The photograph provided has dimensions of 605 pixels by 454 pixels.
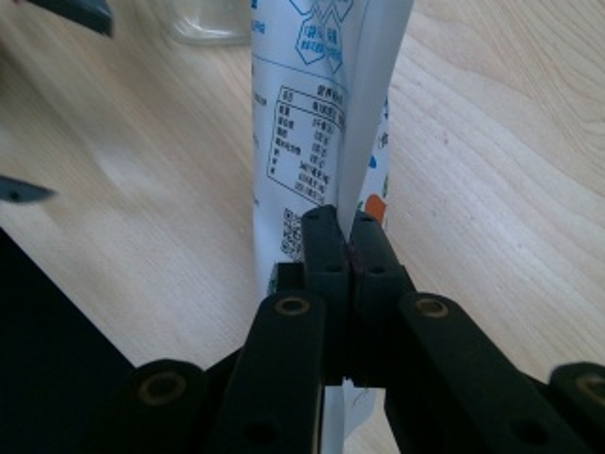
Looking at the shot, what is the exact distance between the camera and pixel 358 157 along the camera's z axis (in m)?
0.09

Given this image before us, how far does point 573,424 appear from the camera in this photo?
5.4 cm

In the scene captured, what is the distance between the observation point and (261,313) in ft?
0.23

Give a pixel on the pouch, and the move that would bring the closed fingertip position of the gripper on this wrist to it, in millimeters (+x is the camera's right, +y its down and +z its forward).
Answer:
(318, 104), offset (-4, -41, 3)

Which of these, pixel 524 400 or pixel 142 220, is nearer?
pixel 524 400

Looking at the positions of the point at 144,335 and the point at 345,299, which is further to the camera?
the point at 144,335

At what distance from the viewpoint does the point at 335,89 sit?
10.7cm

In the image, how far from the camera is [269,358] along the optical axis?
0.06 metres

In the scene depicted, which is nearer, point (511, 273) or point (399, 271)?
point (399, 271)

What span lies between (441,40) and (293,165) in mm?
153

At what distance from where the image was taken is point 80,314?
0.789 ft

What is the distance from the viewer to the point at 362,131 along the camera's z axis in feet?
0.29

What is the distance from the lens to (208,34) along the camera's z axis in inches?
8.79

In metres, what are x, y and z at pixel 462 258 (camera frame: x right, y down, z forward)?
(0.091, 0.018, 0.235)

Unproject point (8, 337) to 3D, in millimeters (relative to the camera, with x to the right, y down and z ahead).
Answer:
(-177, 66, 245)

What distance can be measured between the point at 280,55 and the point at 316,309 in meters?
0.08

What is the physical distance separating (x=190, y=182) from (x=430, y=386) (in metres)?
0.19

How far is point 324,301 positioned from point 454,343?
2.6 cm
